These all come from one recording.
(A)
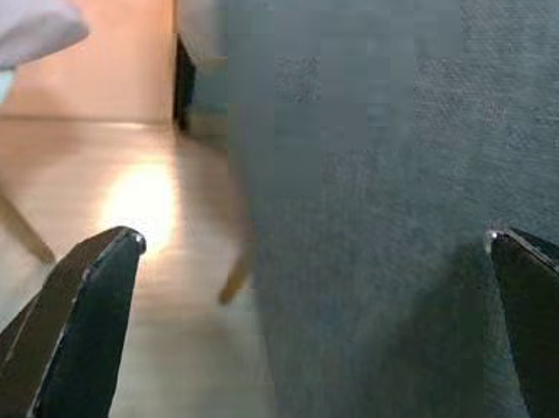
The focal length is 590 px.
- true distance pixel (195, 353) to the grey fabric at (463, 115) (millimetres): 817
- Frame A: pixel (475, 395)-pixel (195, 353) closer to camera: pixel (475, 395)
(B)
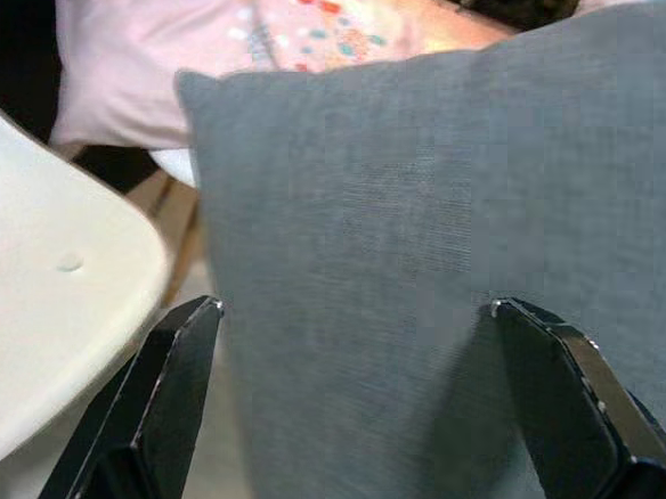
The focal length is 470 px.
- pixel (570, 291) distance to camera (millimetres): 110
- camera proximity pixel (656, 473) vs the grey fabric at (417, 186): pixel (656, 473)
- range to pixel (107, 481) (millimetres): 66
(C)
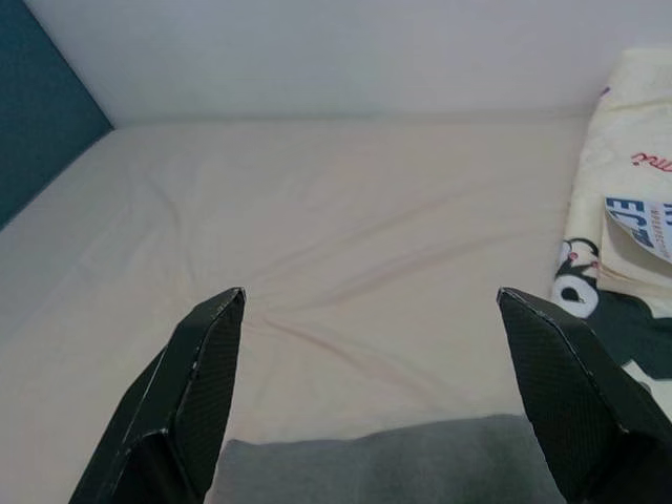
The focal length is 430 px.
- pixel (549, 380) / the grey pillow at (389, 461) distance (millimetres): 320
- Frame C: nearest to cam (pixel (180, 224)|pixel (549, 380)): pixel (549, 380)
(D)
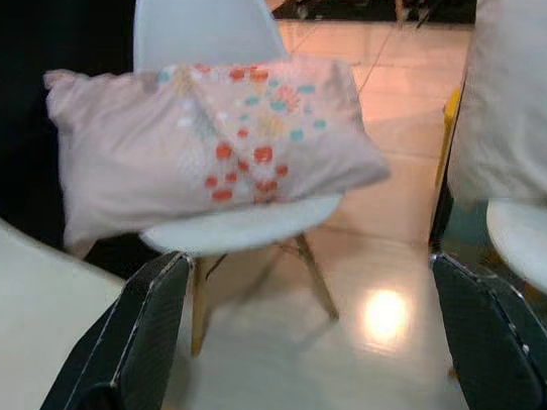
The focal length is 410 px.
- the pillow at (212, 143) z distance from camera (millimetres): 683
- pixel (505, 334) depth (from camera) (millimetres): 75
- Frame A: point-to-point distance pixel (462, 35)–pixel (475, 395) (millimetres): 77
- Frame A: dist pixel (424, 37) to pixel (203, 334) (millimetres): 819
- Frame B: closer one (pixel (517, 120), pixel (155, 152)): pixel (517, 120)
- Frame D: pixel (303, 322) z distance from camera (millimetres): 1006
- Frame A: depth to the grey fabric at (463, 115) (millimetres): 129
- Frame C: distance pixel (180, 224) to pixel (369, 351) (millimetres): 469
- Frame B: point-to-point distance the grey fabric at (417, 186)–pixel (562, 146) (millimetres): 36
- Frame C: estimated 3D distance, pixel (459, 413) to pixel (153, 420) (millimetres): 430
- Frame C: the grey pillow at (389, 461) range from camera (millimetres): 364
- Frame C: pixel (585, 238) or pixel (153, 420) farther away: pixel (585, 238)
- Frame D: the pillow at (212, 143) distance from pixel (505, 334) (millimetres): 637
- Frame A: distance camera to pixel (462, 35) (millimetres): 133
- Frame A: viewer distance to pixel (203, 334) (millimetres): 912
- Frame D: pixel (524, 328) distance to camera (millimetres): 74
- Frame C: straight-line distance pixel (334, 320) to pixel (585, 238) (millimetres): 324
